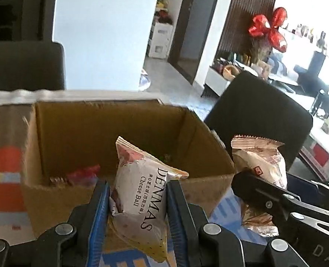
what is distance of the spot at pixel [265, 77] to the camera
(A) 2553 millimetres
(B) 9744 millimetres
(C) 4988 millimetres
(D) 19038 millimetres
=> (A)
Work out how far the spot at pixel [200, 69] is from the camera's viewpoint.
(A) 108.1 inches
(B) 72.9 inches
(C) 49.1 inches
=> (A)
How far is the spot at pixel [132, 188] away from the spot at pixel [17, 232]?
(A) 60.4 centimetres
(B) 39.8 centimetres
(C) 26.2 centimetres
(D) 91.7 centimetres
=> (C)
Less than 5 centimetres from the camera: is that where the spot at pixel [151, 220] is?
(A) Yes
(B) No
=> (B)
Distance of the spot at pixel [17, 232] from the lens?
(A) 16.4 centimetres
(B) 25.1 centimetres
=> (B)
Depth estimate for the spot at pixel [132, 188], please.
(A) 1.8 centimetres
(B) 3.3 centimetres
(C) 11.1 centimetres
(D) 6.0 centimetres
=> (C)
